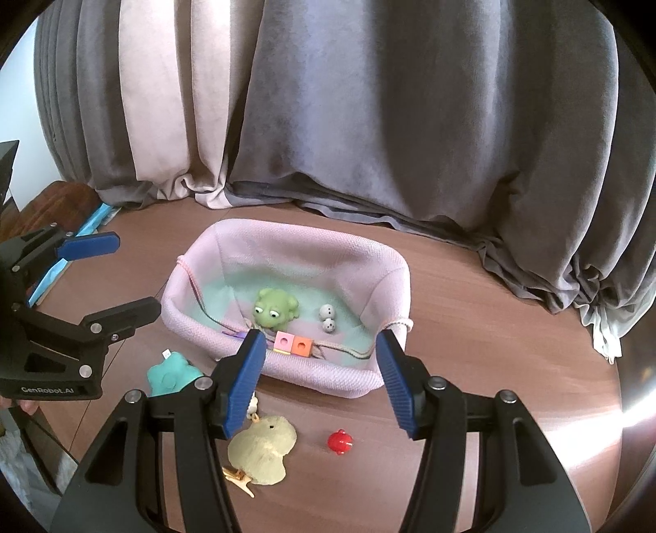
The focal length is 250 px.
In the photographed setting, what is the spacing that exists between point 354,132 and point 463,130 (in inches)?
6.87

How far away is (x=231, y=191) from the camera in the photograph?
20.12 inches

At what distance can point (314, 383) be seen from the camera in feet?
0.577

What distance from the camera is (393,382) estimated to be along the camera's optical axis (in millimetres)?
88

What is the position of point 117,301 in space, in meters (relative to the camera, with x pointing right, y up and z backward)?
(-0.355, -0.059, -0.329)

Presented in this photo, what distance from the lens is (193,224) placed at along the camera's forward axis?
1.530ft

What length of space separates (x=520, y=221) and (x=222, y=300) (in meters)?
0.469

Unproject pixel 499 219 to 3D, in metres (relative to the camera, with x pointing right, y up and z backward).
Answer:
(0.323, 0.086, -0.366)

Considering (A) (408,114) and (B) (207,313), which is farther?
(A) (408,114)

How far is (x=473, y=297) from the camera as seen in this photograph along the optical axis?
352 mm

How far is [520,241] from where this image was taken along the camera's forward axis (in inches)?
12.72

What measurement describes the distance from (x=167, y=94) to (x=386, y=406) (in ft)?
1.875

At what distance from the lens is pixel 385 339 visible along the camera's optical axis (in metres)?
0.107

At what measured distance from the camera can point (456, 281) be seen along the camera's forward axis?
1.226 ft

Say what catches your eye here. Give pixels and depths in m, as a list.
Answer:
- small red toy [340, 442]: 0.195 m
- pink knitted basket [311, 375]: 0.174 m
- green frog toy [275, 308]: 0.269 m
- yellow-green duck toy [264, 449]: 0.177 m

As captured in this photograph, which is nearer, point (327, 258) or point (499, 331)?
point (327, 258)

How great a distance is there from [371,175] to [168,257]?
39.5 centimetres
